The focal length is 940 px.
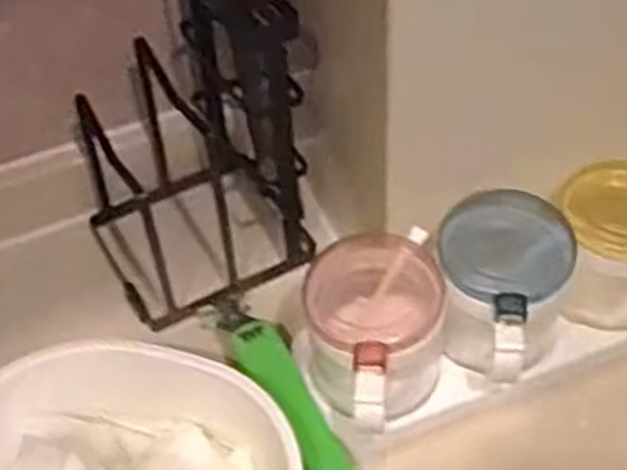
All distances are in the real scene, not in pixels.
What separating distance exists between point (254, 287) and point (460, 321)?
0.523 feet

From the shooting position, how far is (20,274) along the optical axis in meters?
0.734

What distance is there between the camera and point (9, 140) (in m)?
0.698

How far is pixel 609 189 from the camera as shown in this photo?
2.003 feet

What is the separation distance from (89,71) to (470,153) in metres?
0.342

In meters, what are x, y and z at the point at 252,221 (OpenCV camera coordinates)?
(-0.047, -0.010, 0.740)

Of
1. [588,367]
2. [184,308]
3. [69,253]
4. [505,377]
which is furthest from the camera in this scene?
[69,253]

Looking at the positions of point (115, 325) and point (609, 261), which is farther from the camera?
point (115, 325)

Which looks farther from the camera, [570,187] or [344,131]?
[344,131]

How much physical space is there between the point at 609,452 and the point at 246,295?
0.270 m

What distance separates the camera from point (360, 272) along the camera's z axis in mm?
588

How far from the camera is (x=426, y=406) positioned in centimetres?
59.8

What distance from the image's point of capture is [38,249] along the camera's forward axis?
736 millimetres

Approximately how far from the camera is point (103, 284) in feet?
2.476

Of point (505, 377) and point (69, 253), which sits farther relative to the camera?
point (69, 253)

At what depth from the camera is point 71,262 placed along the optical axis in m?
0.746

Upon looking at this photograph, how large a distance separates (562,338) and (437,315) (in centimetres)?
10.2

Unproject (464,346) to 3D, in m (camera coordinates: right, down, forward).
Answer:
(0.099, 0.073, 0.612)

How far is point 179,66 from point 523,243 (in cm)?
28.7

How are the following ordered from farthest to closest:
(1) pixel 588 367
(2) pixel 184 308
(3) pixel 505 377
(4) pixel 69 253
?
1. (4) pixel 69 253
2. (2) pixel 184 308
3. (1) pixel 588 367
4. (3) pixel 505 377

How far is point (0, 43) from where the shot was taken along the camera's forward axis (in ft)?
2.178

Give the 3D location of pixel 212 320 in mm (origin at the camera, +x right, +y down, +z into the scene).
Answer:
(-72, 61, 672)

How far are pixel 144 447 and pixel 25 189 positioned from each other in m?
0.243
